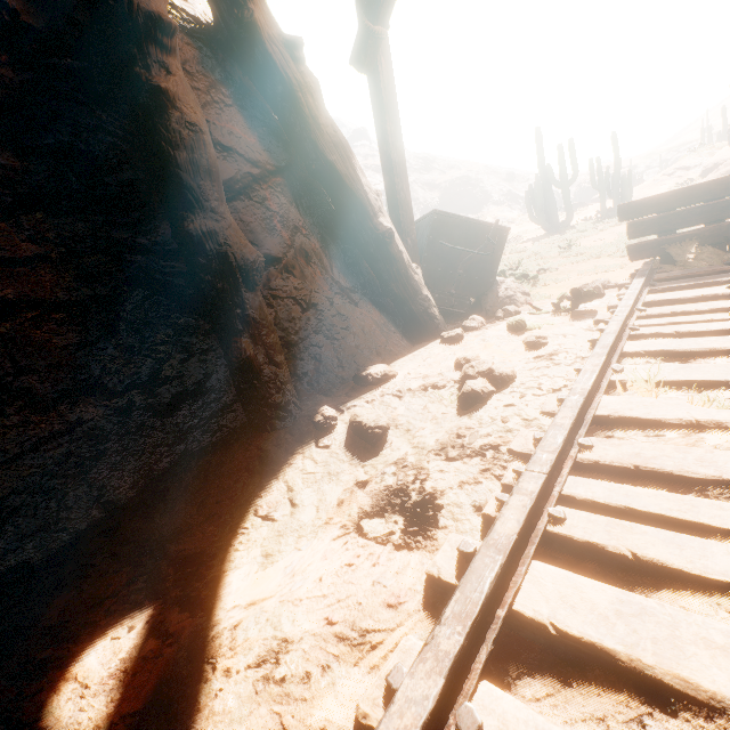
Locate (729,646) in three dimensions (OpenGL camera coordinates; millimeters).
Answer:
(844, -651, -846)

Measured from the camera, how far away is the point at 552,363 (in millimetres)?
2502

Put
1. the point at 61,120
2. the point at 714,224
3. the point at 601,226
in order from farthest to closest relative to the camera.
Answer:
the point at 601,226 > the point at 714,224 > the point at 61,120

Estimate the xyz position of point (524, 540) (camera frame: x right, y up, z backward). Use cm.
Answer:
(55, -60, -126)

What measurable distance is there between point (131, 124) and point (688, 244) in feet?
16.1

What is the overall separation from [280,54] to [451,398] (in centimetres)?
271

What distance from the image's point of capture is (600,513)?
1352mm

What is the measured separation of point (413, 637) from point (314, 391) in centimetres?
207

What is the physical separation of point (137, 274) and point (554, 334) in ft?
10.4

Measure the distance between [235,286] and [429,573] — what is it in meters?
1.90

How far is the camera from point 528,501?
1.31m

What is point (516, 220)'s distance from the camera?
3338 cm

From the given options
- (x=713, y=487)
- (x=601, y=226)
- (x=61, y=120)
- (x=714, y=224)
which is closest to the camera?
(x=713, y=487)

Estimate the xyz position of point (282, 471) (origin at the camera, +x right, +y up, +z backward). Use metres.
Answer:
(-0.51, -0.66, -2.25)

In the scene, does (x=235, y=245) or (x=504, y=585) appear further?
(x=235, y=245)

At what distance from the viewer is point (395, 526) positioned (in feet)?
5.20

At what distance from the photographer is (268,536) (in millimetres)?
1818

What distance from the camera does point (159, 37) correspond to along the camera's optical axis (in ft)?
6.47

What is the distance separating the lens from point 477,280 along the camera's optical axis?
4.72 meters

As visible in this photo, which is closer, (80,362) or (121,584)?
(121,584)

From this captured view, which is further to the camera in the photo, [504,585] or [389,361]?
[389,361]

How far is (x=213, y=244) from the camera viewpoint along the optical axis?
7.25 ft

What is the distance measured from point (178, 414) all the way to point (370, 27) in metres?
3.89
